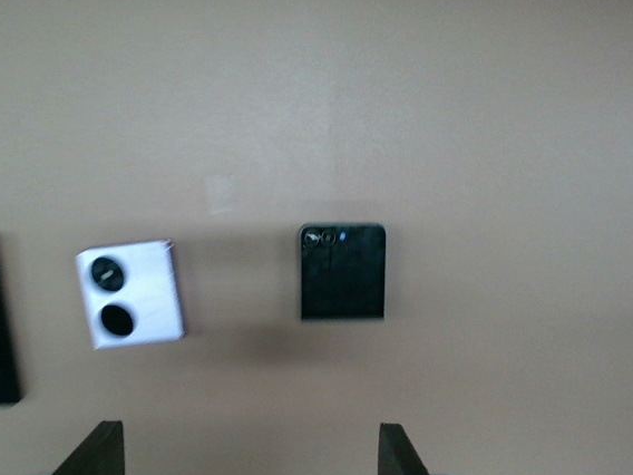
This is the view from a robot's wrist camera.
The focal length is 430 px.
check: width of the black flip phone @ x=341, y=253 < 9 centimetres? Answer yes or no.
Yes.
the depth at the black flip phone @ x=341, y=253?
0.36 metres.
